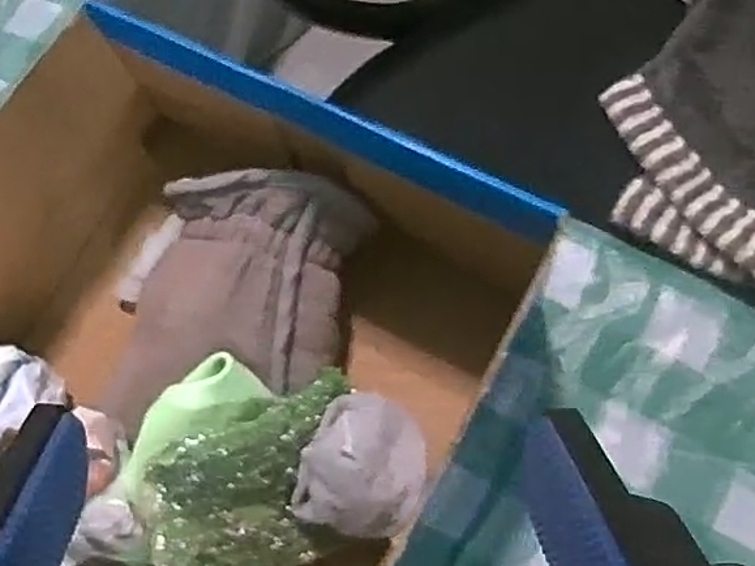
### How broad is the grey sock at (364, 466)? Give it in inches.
1.8 inches

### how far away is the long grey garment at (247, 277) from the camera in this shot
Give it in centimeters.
33.5 centimeters

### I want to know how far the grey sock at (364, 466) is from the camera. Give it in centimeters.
28.1 centimeters

